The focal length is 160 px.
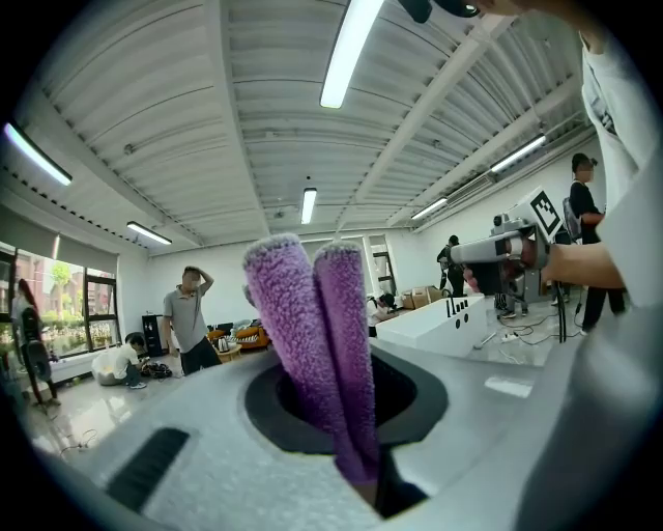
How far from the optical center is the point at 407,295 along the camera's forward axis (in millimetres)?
4457

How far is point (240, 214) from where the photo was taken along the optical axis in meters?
2.862

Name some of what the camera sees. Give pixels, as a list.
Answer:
- cloth (310, 341)

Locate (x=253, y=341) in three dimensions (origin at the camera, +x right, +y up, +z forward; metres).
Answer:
(-1.688, -1.659, 2.848)

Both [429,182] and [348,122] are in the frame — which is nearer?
[348,122]

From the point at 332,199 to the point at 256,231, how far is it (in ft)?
7.047

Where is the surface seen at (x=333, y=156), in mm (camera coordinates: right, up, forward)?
(-17, 1515, 1981)

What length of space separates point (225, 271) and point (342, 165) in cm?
365.6

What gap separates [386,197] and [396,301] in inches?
126.78

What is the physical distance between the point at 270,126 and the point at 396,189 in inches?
107.16

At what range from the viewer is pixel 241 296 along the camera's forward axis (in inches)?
140.96

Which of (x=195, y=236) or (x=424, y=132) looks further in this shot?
(x=195, y=236)

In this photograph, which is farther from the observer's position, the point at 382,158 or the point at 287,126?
the point at 382,158

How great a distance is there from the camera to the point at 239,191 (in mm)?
2233

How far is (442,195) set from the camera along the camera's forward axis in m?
3.530

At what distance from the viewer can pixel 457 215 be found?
3.833 meters

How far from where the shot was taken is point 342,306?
0.074 m

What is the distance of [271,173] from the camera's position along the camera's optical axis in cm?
206.8
